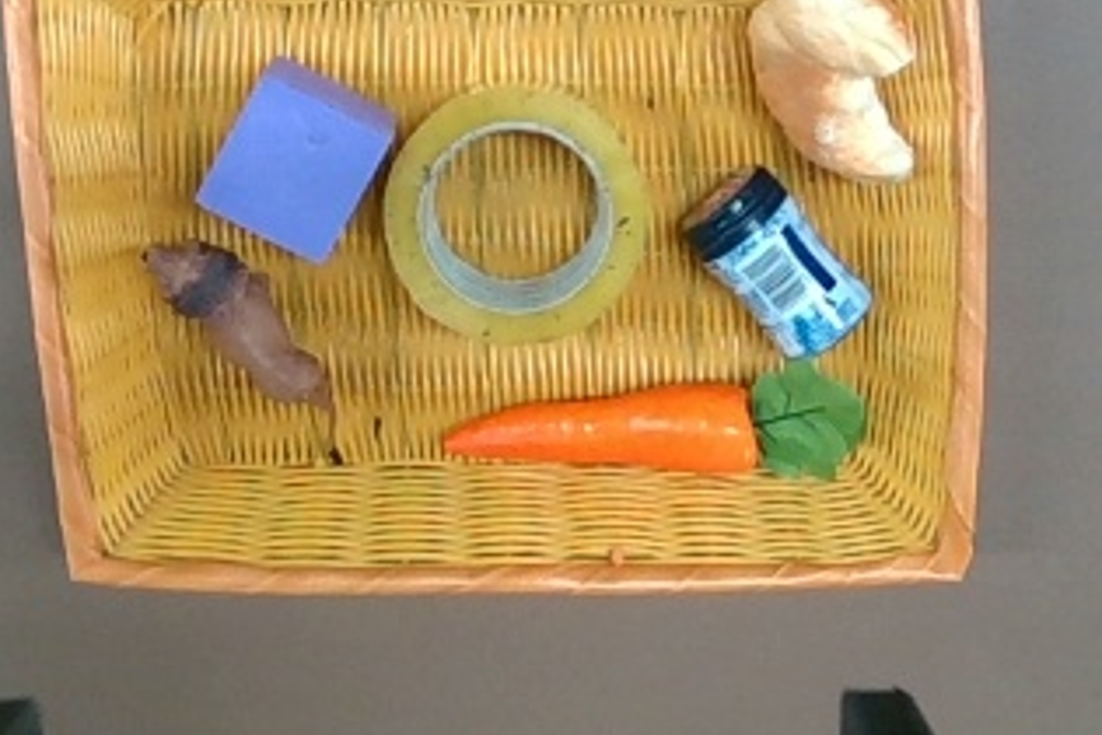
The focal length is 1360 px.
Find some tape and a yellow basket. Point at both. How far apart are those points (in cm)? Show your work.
Tape: pixel (495, 306), depth: about 60.5 cm
Yellow basket: pixel (145, 22), depth: about 59.4 cm
Difference in the image plane: about 19.8 cm
Depth difference = 60.5 - 59.4 = 1.1 cm
Straight-line distance = sqrt(difference in the image plane^2 + depth difference^2) = sqrt(19.8^2 + 1.1^2) = 19.8 cm
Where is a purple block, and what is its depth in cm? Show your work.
Pixel: (299, 162)
Opposite edges: (259, 233), (339, 86)
Span in the image = sqrt((339 - 259)^2 + (233 - 86)^2) = 167 px
Physical span: about 7.0 cm
Depth = focal length * physical span / span in the image = 1360 * 7.0 / 167 = 57.0 cm
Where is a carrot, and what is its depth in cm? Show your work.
Pixel: (680, 428)
Opposite edges: (456, 428), (753, 428)
Span in the image = 753 - 456 = 297 px
Physical span: about 13.6 cm
Depth = focal length * physical span / span in the image = 1360 * 13.6 / 297 = 62.3 cm
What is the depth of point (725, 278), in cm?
58.8
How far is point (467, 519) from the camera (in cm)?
60.1
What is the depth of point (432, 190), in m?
0.59
